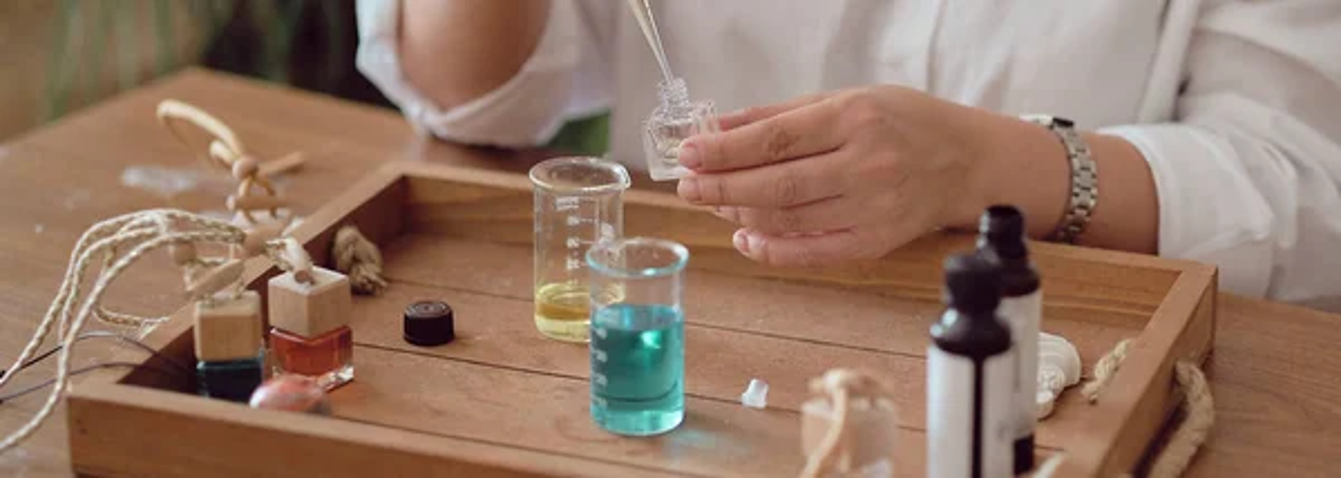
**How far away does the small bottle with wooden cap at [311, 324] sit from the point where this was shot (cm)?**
97.0 cm

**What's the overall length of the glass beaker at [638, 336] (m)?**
0.071 m

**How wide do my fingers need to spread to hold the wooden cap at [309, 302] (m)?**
0.025 m

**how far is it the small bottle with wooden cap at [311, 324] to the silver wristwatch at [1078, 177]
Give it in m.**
0.351 m

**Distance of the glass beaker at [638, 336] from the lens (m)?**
0.933 m

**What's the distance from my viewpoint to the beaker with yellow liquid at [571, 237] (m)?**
1.062 m

